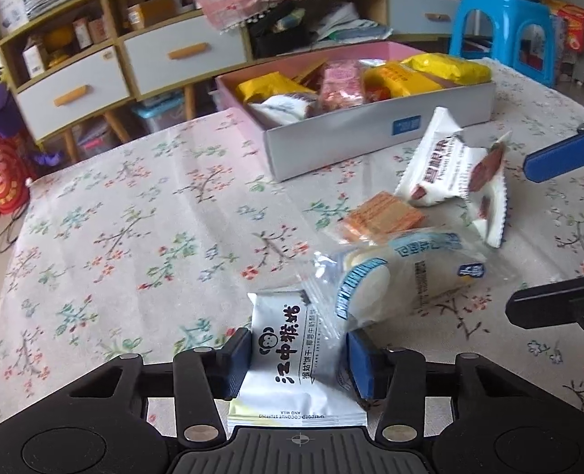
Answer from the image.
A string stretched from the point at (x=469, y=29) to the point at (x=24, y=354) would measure 1693 millimeters.
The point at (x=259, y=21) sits 919 millimeters from the camera.
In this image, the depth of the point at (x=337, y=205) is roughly 242 millimeters.
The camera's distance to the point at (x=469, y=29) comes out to 1135 millimeters.
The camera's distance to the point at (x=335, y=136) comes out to 259 millimeters.
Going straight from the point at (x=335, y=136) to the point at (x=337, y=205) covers 60 millimeters.
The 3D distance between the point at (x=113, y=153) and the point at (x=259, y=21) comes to 815 millimeters.
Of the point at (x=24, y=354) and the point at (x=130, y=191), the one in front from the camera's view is the point at (x=24, y=354).
